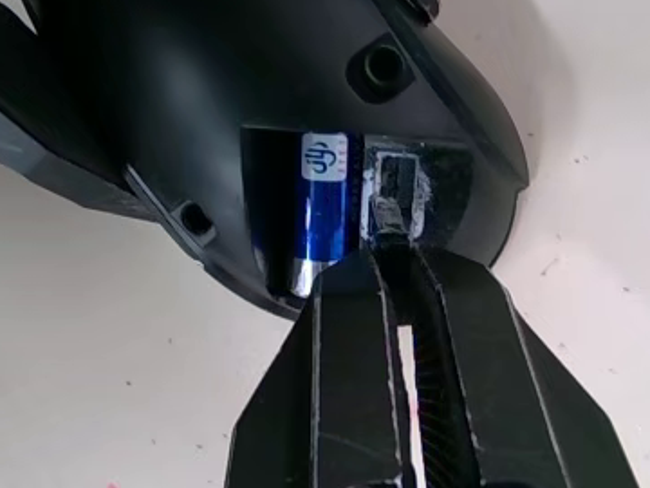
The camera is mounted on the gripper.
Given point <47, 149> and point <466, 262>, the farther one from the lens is point <47, 149>.
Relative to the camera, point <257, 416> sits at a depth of 0.068 meters.
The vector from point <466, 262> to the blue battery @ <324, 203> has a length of 0.029 meters.
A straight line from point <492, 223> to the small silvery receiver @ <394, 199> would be 0.018 meters long.
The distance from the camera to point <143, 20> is 0.109 meters.
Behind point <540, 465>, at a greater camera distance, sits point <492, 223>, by 0.056 meters.
